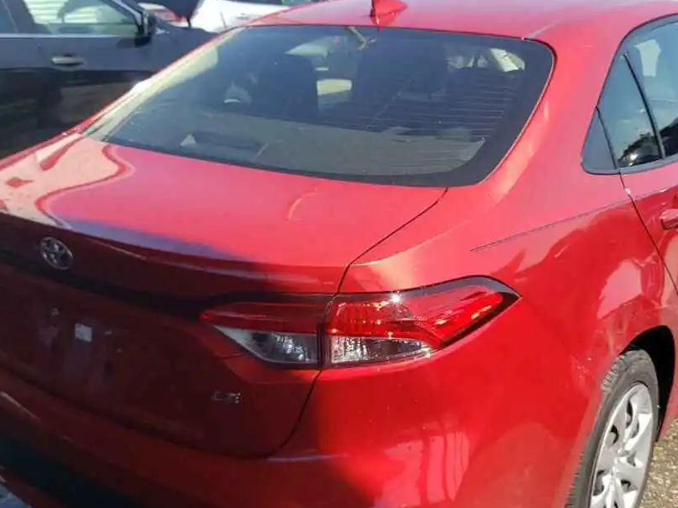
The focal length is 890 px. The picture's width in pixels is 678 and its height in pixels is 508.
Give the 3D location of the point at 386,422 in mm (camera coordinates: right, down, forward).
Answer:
(93, 333, 1744)

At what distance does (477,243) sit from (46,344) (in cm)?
102

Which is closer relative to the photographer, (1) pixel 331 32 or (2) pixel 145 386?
(2) pixel 145 386

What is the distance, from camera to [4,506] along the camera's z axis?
2.95 metres

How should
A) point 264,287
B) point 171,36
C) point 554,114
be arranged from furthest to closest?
point 171,36 > point 554,114 > point 264,287

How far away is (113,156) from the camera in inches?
96.1

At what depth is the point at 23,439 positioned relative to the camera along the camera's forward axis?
214cm

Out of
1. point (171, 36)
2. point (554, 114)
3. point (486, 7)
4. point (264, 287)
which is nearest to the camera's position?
point (264, 287)

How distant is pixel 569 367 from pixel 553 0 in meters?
1.39

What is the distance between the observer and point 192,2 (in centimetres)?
715

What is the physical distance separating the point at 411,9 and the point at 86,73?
11.6 ft

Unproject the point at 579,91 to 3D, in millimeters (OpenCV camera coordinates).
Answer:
(644, -436, 2390)

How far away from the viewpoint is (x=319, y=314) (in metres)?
1.71

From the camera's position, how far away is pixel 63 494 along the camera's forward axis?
6.89 feet

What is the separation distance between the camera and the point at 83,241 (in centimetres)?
193

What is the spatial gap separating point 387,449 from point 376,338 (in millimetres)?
225

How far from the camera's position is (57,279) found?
79.3 inches

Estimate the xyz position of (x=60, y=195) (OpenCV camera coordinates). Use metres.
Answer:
(-0.66, -0.14, 2.15)

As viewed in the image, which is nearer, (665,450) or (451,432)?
(451,432)

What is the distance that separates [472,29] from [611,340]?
1049mm

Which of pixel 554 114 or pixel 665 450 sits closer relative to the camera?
pixel 554 114

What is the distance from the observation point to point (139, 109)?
2.83 meters

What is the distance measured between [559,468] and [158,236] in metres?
1.06
